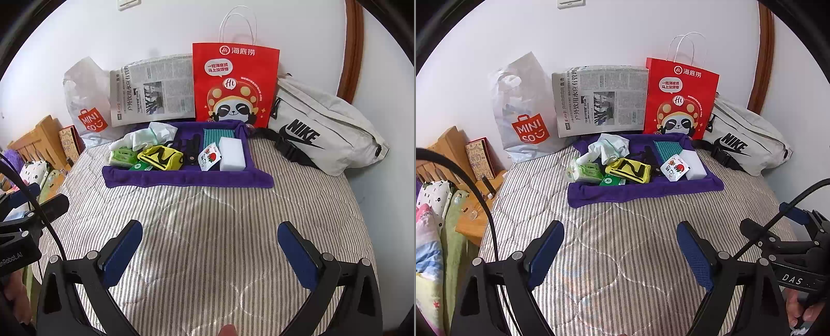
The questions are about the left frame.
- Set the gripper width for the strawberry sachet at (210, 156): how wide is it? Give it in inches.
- It measures about 2.3 inches.
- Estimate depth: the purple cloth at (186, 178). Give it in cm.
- Depth: 33.4 centimetres.
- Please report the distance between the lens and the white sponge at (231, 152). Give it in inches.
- Close to 13.6 inches.
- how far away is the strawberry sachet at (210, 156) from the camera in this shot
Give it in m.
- Roughly 0.360 metres.
